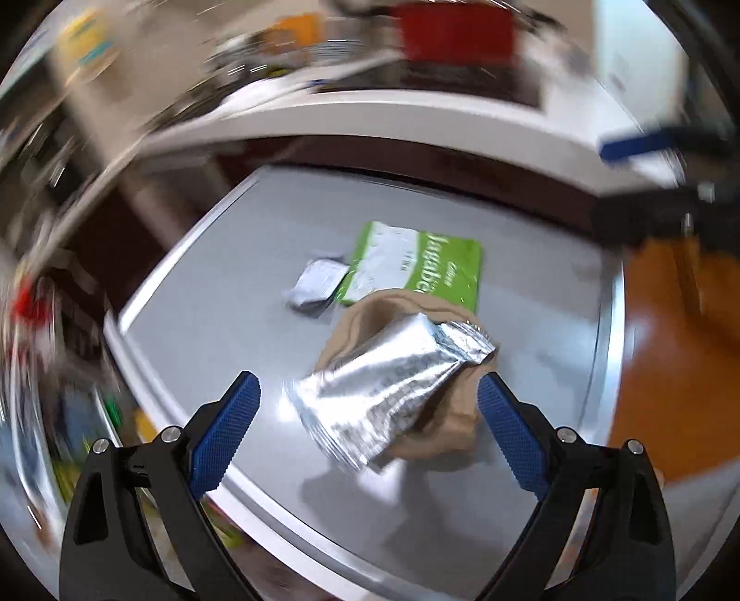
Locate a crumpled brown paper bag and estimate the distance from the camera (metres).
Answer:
(444, 416), 0.150 metres

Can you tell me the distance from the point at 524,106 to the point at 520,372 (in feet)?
0.821

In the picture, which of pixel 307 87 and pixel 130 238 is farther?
pixel 130 238

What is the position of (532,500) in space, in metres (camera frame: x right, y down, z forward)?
(0.114, 0.137, 0.135)

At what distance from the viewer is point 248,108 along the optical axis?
343mm

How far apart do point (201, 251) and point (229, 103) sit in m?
0.266

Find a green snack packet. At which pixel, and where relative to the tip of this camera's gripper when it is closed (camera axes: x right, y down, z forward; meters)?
(416,268), offset (0.043, -0.063, 0.111)

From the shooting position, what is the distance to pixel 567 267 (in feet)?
0.757

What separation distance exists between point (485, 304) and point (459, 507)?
16.3cm

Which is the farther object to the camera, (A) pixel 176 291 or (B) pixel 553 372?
(A) pixel 176 291

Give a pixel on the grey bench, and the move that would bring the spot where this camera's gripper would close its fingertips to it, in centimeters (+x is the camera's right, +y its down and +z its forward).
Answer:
(222,324), offset (-14.8, -1.2, 13.4)

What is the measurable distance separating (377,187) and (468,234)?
0.457ft

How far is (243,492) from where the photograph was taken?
0.550 feet

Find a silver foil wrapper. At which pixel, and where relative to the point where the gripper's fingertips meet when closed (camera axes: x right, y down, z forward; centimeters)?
(389, 389), offset (1.2, 1.2, 1.8)

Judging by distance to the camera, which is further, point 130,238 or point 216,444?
point 130,238

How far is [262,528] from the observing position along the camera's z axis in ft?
0.453

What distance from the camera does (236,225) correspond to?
35.6 centimetres

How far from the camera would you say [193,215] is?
3.693 feet

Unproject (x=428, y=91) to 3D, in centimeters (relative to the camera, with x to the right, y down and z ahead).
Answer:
(6.7, -23.0, 24.3)

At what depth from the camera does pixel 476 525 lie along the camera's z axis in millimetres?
135

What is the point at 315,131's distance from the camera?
0.302 metres

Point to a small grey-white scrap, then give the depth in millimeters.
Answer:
(319, 282), 261 millimeters
